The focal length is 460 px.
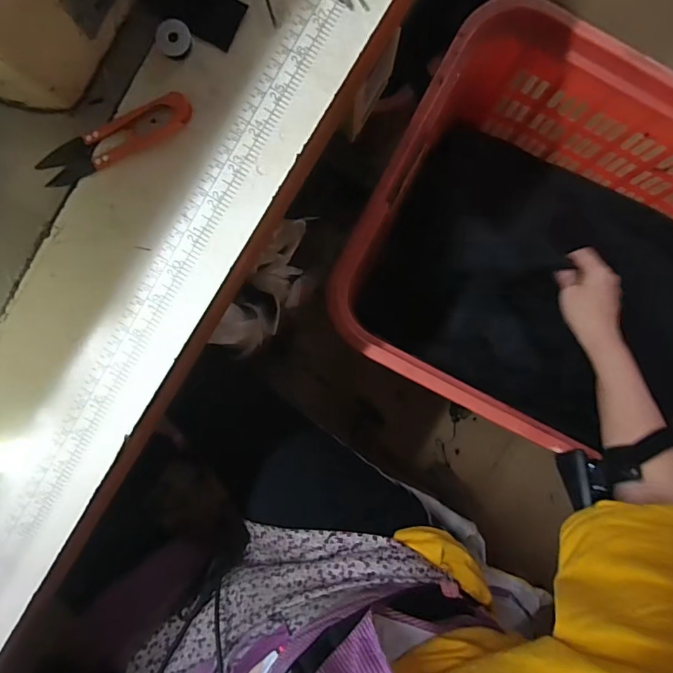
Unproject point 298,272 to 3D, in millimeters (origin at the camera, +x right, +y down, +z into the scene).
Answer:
(-44, -72, 540)

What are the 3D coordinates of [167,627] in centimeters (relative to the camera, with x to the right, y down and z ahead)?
(-17.8, 30.8, 46.8)

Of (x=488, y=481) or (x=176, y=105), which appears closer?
(x=176, y=105)

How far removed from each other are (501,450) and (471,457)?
6.8 centimetres

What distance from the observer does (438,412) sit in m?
1.014

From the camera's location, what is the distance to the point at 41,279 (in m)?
0.294

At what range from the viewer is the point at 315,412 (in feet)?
3.402

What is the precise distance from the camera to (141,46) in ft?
0.957

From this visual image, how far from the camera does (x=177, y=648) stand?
0.455m

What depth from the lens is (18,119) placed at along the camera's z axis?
0.289 m

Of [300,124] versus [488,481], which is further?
[488,481]

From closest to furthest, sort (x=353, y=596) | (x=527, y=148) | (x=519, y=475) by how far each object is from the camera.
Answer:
(x=353, y=596)
(x=527, y=148)
(x=519, y=475)

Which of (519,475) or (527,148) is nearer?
(527,148)

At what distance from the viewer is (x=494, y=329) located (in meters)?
0.692

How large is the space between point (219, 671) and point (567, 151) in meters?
0.796

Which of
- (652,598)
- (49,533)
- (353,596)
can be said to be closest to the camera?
(652,598)

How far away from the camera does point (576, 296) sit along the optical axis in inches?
20.74

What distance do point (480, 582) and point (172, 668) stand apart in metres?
0.325

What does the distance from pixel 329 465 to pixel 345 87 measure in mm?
361

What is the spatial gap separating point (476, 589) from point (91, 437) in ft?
1.269

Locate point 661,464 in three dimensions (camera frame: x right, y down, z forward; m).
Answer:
(0.288, 0.115, 0.400)

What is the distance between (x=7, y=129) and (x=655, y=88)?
24.61 inches

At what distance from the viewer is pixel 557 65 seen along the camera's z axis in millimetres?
564
